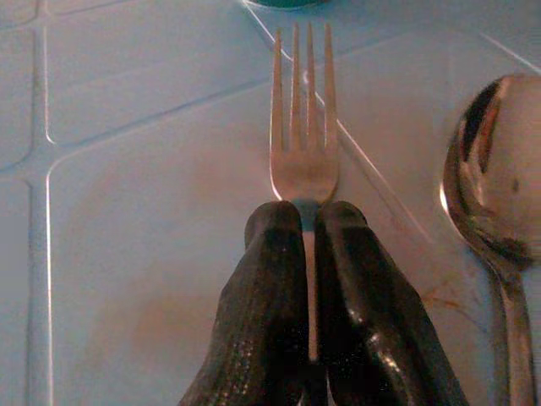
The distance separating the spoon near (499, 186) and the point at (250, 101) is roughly 4 inches.
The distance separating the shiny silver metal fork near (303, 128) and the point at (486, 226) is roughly 3 inches.
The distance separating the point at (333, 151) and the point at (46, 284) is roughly 4 inches.
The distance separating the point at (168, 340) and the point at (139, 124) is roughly 3 inches.
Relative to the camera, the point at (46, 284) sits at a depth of 4 inches.
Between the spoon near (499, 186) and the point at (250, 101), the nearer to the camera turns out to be the spoon near (499, 186).
